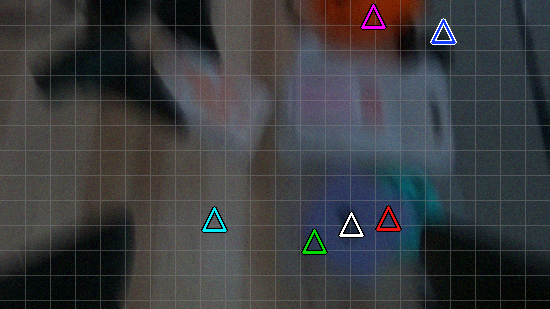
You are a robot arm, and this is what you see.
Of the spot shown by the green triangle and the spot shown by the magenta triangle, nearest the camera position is the spot shown by the green triangle.
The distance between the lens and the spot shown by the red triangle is fourteen inches.
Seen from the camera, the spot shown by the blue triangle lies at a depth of seventy-eight inches.
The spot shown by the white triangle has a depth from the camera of fourteen inches.
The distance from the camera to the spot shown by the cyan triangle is eighteen inches.
